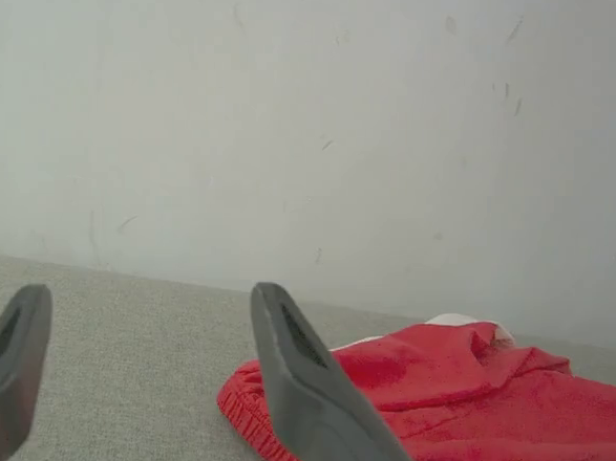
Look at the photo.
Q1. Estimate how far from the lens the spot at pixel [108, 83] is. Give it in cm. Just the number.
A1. 48.1

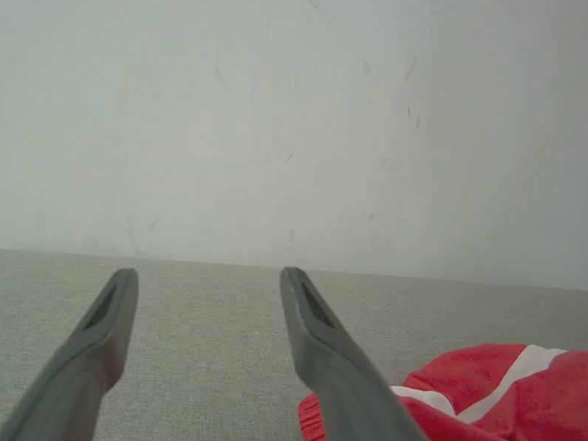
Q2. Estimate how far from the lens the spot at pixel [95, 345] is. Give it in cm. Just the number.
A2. 6.9

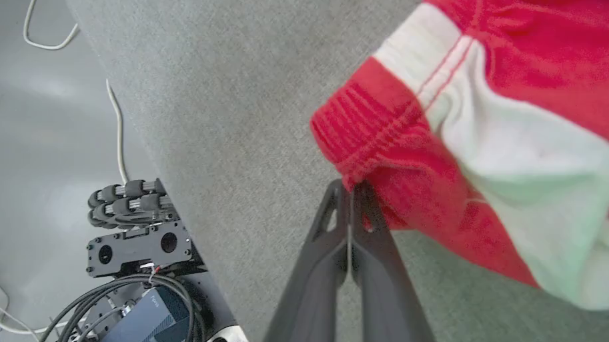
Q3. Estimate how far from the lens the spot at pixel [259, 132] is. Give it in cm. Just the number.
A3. 15.1

